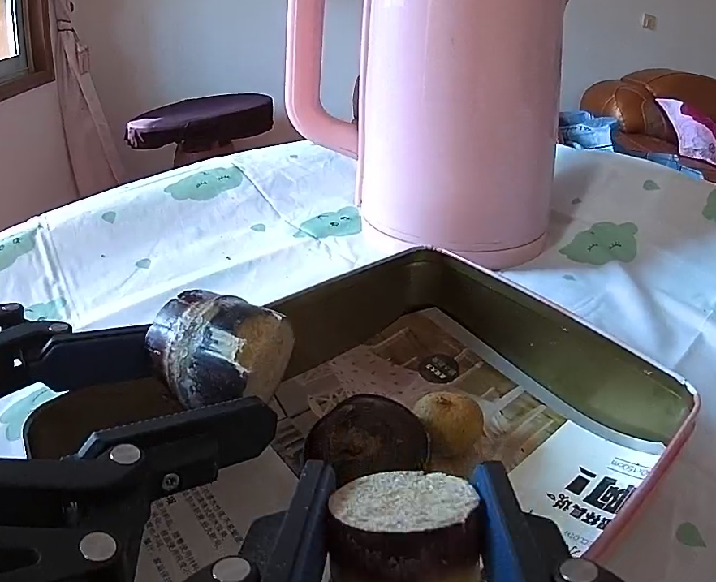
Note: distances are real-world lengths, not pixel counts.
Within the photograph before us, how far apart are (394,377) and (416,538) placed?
139mm

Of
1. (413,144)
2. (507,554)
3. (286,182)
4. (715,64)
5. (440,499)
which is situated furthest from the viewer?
(715,64)

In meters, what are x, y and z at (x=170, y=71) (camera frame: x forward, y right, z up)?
(2.081, -0.890, 1.047)

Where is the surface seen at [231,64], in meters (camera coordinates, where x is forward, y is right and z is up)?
(2.116, -0.599, 1.065)

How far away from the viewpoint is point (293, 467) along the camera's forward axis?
0.592 ft

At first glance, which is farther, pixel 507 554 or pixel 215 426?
pixel 215 426

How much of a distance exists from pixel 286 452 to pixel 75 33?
232.8 cm

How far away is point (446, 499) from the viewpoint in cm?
9.7

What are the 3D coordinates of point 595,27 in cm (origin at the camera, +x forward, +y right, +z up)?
(215.0, 119.8, 143.4)

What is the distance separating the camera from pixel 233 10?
1988mm

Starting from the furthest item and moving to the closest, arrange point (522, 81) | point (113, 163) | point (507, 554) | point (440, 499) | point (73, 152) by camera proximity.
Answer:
point (113, 163) > point (73, 152) > point (522, 81) > point (440, 499) > point (507, 554)

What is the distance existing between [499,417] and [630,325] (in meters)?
0.117

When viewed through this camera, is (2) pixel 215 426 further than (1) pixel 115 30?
No

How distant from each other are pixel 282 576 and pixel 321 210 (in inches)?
13.58

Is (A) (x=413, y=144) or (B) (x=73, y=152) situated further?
(B) (x=73, y=152)

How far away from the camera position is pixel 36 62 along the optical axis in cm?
162.7

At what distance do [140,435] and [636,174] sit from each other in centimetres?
38.7

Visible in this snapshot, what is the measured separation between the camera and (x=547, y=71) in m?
0.270

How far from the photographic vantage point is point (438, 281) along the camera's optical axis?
247mm

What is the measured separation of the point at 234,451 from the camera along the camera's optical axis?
0.415ft

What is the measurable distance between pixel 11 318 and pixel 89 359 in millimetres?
39

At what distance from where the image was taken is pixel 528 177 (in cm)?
29.9

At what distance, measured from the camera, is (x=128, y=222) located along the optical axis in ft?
1.163
